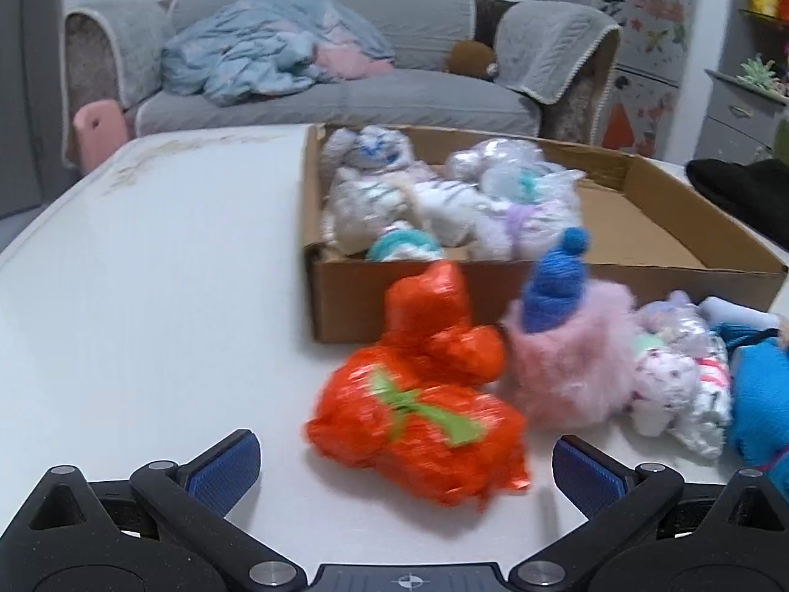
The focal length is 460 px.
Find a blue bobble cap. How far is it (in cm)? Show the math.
Location: (554, 288)
Edges: (534, 270), (583, 295)
Size in pixels = √((583 - 534)² + (295 - 270)²) = 55 px
Physical size ≈ 2.1 cm
Depth = focal length · physical size / size in pixels = 460 · 2.1 / 55 = 17.6 cm
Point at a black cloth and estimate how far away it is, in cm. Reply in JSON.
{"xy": [764, 195], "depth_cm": 43.2}
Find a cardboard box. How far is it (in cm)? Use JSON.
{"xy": [659, 239], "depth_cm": 35.4}
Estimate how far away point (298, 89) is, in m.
1.10
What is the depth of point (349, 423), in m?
0.15
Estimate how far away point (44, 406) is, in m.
0.16
